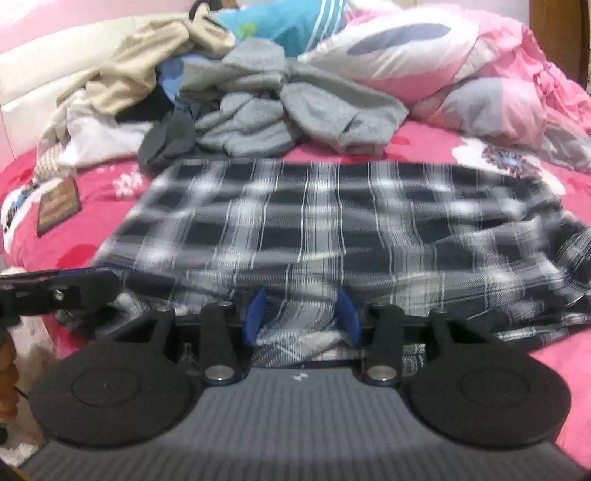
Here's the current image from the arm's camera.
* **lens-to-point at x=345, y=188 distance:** 10.3 inches
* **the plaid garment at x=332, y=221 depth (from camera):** 8.8 inches
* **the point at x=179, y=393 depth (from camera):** 1.8 inches
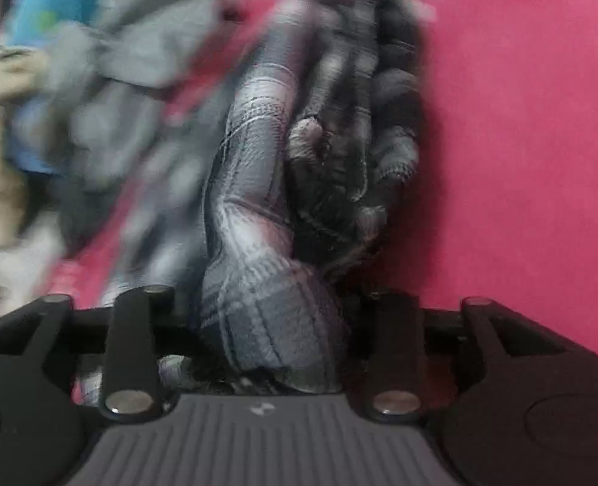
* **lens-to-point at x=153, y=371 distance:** 2.6 inches
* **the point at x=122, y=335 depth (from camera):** 3.0 inches
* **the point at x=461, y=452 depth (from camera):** 2.0 inches
